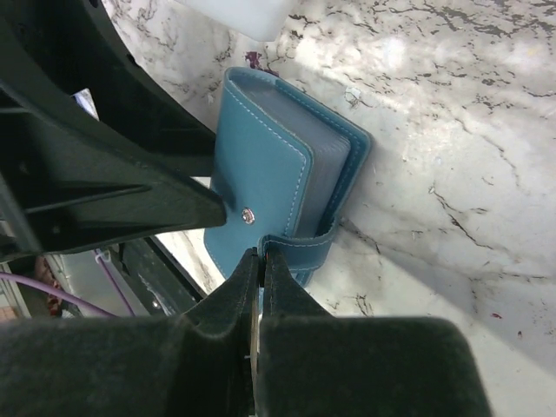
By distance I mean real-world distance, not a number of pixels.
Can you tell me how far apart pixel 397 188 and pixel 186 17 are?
0.515 ft

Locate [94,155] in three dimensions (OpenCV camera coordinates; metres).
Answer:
(-0.074, -0.022, 0.134)

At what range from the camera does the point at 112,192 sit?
142mm

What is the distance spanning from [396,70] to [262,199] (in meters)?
0.073

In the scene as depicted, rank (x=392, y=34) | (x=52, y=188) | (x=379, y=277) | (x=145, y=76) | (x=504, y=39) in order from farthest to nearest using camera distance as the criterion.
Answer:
(x=145, y=76) → (x=379, y=277) → (x=52, y=188) → (x=392, y=34) → (x=504, y=39)

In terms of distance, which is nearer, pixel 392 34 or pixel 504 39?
pixel 504 39

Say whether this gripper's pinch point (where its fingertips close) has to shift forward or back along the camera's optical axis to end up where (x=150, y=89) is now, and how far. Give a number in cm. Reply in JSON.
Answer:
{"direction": "forward", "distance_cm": 3.1}

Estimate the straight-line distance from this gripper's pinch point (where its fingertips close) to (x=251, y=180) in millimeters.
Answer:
34

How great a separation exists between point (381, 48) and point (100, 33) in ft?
0.440

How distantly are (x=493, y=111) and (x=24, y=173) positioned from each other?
0.170 metres

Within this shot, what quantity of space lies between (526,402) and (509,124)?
0.350 ft

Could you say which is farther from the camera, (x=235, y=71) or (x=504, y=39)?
(x=235, y=71)

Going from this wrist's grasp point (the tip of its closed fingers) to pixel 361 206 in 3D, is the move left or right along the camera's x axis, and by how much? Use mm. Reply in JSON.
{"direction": "right", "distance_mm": 42}

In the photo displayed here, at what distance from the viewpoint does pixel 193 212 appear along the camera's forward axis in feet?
0.501

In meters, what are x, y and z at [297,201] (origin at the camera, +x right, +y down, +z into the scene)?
(0.006, -0.003, 0.133)

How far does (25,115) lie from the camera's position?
0.121 meters

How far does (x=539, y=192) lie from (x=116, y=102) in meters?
0.193

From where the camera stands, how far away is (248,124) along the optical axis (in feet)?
0.473

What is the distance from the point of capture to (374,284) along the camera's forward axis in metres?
0.164

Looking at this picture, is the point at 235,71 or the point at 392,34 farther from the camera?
the point at 235,71

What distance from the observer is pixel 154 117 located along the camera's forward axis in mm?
186

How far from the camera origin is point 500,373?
0.438 feet

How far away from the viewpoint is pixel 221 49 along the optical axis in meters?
0.185

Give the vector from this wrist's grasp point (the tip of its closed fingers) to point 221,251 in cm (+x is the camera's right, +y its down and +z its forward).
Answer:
(-2.7, 0.3, 4.2)

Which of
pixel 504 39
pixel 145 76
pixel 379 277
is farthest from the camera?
pixel 145 76

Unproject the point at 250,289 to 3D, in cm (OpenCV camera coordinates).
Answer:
(-0.9, 2.2, 9.7)

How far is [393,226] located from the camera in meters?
0.146
